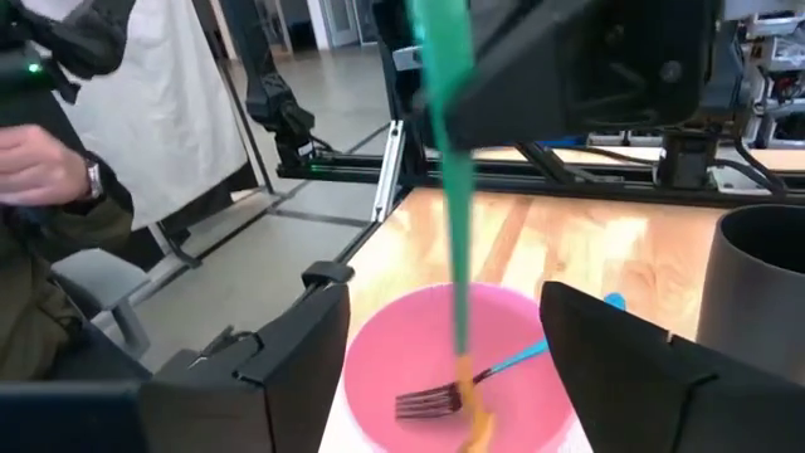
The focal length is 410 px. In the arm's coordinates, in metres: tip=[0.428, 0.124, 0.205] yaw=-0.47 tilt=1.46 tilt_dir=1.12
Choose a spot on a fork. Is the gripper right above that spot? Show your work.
Fork: pixel (433, 403)
Where the gripper would land: below the image
Offset right in the image ≈ -0.016 m
Offset up in the image ≈ 0.109 m
Image right, in the arm's axes = (cos(yaw), sin(yaw)) = (cos(-0.47), sin(-0.47)) = (0.892, -0.453)
Image up, in the arm's axes = (-sin(yaw), cos(yaw)) = (0.453, 0.892)
Move = offset right × image right + offset up × image up = -0.016 × (0.892, -0.453) + 0.109 × (0.453, 0.892) = (0.035, 0.104) m
Goal = tip + move = (0.428, 0.124) + (0.035, 0.104) = (0.463, 0.228) m
Length of the move = √(0.035² + 0.104²) = 0.110 m
Lined up (within 0.02 m)? 0.110 ≥ 0.02, so no
